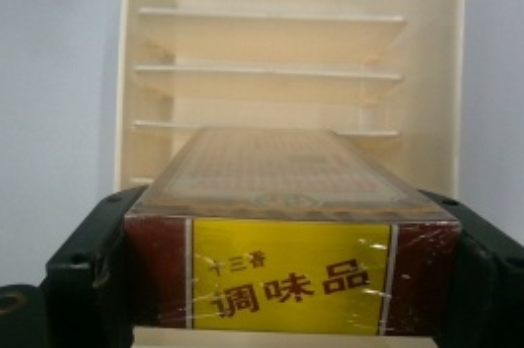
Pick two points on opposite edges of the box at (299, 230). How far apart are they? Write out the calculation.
True size ~ 5.9 cm
Edges: (125, 224), (455, 237)
Apparent size = sqrt((455 - 125)**2 + (237 - 224)**2) = 330 px
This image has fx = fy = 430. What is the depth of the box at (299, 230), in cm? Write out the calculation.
Distance from the camera = focal length * true size / apparent size = 430 * 5.9 / 330 = 7.7 cm
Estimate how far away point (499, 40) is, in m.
0.259
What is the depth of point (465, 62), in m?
0.260
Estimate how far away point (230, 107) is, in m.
0.255
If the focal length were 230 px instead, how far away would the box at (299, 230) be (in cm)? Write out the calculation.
Distance from the camera = focal length * true size / apparent size = 230 * 5.9 / 330 = 4.1 cm
